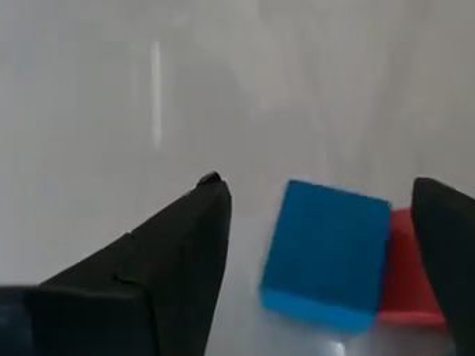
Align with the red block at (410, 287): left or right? Right
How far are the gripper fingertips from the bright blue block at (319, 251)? 1.5 centimeters
